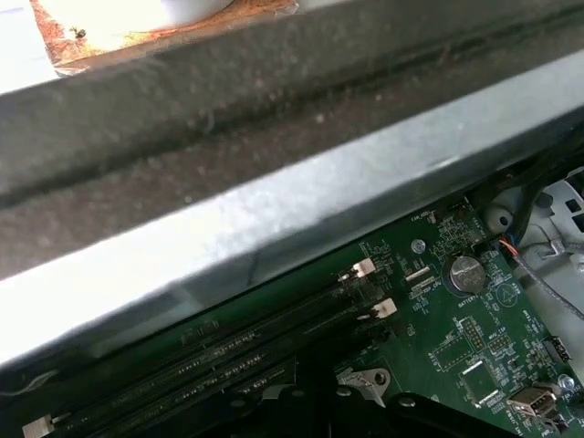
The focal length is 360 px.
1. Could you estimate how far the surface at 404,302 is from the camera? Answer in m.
0.181 m
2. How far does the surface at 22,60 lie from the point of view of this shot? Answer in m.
0.213 m
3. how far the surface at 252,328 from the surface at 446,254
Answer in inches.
4.3 in
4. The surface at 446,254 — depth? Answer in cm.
19.2 cm
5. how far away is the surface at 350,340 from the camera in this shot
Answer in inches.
6.7 in
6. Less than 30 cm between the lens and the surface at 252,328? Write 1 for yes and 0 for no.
1
